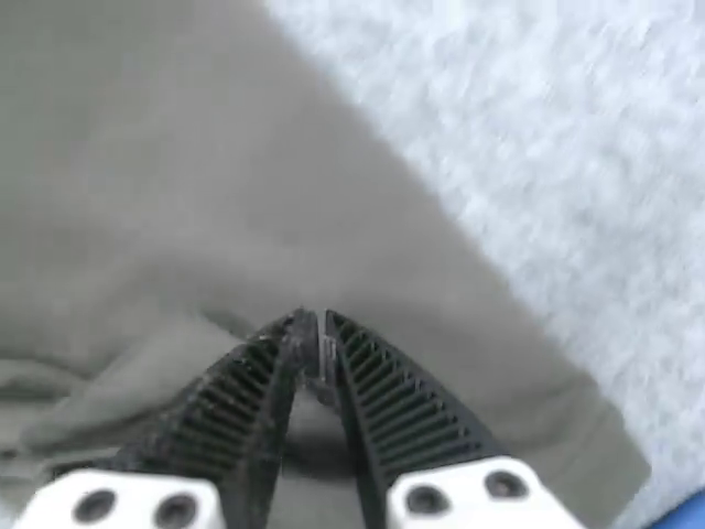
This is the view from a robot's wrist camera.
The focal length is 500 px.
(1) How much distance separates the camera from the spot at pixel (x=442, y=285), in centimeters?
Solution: about 15.5 centimeters
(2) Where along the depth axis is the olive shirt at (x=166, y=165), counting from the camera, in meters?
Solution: about 0.137 meters
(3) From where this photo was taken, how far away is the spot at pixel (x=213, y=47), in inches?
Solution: about 5.3 inches
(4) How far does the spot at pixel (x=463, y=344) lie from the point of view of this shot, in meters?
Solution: about 0.157 meters
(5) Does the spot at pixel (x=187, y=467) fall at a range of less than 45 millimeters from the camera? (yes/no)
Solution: no
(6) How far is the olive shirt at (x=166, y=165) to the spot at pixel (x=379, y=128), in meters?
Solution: about 0.061 meters
